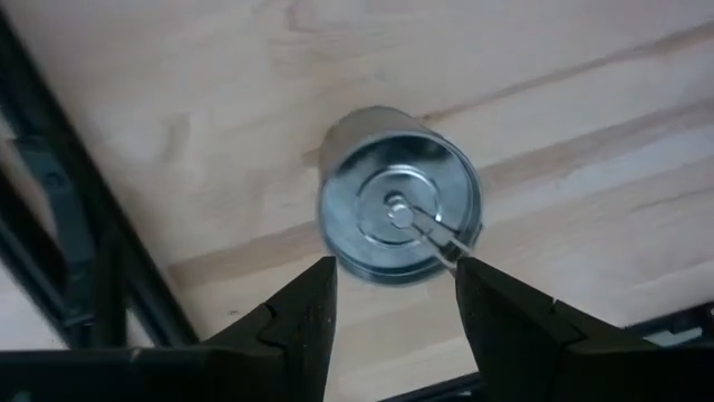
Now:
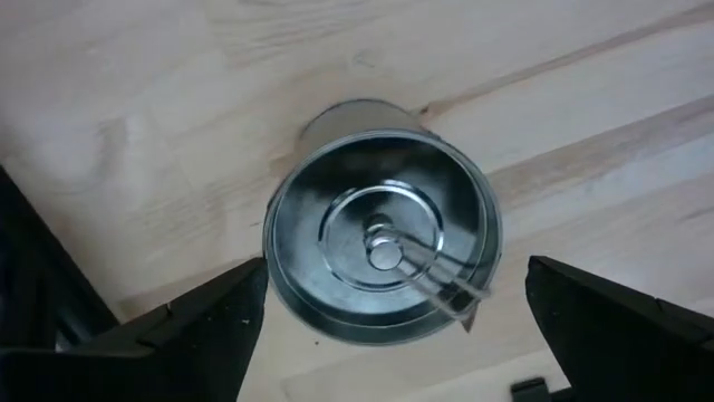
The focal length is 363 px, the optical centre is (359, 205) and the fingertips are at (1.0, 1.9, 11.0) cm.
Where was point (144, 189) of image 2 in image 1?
[200, 173]
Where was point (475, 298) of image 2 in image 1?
[463, 253]
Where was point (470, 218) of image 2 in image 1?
[461, 195]
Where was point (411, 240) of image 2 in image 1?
[418, 210]
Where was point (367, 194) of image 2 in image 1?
[388, 176]
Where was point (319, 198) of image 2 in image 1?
[355, 178]
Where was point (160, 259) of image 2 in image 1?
[208, 231]
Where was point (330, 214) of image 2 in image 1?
[362, 190]
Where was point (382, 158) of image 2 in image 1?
[400, 150]
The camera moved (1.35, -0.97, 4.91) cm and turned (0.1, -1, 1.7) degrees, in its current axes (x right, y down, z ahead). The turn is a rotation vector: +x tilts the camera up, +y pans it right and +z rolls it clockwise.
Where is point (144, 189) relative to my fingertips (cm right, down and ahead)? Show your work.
In image 1: (200, 173)
Lens distortion: small
With the camera's turn undone = (200, 173) rotated by (-0.1, 1, -1.7) degrees = (207, 178)
Parallax in x = 207 − 144 = 63 px
Pixels from centre = 207 − 359 = -152 px
Depth = (focal length × move right − pixels from centre × move ahead) ÷ parallax = (363 × 1.35 − (-152) × 4.91) ÷ 63 = (490.05 − (-746.32)) ÷ 63 = 1236.37 ÷ 63 = 19.6 cm
Right of the camera = (x − centre x) × depth ÷ focal length = (144 − 359) × 19.6 ÷ 363 = -11.6 cm
Down from the camera = (y − centre y) × depth ÷ focal length = (189 − 205) × 19.6 ÷ 363 = -0.9 cm
From the fingertips = (right, down, depth) − fingertips = (-11.6, -0.9, 19.6) − (1.0, 1.9, 11.0) = (-12.6, -2.8, 8.6) cm
Between the fingers? no
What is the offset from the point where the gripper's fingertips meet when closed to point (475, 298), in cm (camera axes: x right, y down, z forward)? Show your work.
In image 1: (463, 253)
Lens distortion: small
With the camera's turn undone = (463, 253) rotated by (-0.1, 1, -1.7) degrees = (471, 251)
Parallax in y = 251 − 298 = -47 px
Pixels from centre = 251 − 205 = 46 px
Depth = (focal length × move down − pixels from centre × move ahead) ÷ parallax = (363 × (-0.97) − 46 × 4.91) ÷ (-47) = (-352.11 − 225.86) ÷ (-47) = -577.97 ÷ (-47) = 12.3 cm
Right of the camera = (x − centre x) × depth ÷ focal length = (475 − 359) × 12.3 ÷ 363 = 3.9 cm
Down from the camera = (y − centre y) × depth ÷ focal length = (298 − 205) × 12.3 ÷ 363 = 3.2 cm
From the fingertips = (right, down, depth) − fingertips = (3.9, 3.2, 12.3) − (1.0, 1.9, 11.0) = (2.9, 1.3, 1.3) cm
Between the fingers? maybe
